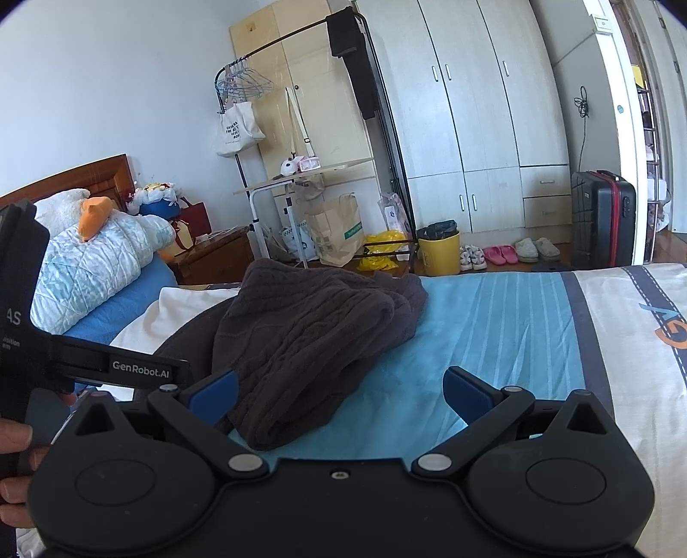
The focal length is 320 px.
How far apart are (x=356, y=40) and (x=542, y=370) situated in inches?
61.74

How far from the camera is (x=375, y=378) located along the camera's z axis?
1.527 ft

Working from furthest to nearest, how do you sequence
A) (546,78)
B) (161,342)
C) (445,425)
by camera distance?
(546,78), (161,342), (445,425)

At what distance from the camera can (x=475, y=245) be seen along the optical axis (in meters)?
1.839

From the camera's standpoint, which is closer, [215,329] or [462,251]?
[215,329]

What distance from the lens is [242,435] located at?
0.398 m

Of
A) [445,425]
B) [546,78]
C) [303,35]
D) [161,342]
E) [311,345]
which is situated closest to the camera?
[445,425]

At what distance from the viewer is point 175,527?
37mm

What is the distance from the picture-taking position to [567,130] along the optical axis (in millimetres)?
1339

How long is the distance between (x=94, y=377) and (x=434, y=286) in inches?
24.75

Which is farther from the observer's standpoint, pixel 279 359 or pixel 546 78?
pixel 546 78

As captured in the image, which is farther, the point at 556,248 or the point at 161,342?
the point at 556,248

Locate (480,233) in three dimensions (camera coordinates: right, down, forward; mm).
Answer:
(878, -410, 1800)

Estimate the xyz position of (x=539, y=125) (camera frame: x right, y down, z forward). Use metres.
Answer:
(1.184, -1.018, 1.390)

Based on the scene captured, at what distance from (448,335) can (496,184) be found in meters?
1.557

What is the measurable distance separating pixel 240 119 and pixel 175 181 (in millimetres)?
553

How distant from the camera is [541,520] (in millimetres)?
36

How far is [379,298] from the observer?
0.459m

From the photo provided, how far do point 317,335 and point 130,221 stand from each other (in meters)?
0.689

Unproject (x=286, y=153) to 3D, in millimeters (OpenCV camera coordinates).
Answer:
(-355, -1027, 2057)

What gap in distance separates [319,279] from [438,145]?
142.2 centimetres

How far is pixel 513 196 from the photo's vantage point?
5.401 ft

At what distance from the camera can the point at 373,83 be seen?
1302 millimetres
